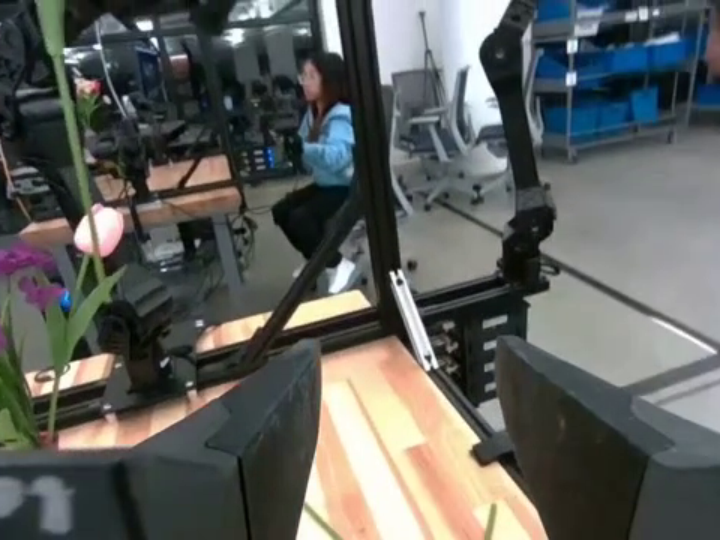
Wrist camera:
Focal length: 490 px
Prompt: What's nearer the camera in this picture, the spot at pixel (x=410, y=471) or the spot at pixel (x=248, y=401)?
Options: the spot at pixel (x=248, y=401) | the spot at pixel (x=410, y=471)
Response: the spot at pixel (x=248, y=401)

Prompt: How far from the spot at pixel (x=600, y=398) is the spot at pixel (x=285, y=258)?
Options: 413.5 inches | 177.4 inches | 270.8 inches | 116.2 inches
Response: 116.2 inches

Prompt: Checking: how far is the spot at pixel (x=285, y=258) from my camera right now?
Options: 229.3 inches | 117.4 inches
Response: 117.4 inches

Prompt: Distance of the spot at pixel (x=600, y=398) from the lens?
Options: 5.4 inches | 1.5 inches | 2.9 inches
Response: 2.9 inches

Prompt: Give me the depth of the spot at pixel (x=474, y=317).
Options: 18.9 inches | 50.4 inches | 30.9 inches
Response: 30.9 inches

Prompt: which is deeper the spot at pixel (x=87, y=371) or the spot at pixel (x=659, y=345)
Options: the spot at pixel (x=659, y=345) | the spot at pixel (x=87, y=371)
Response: the spot at pixel (x=659, y=345)

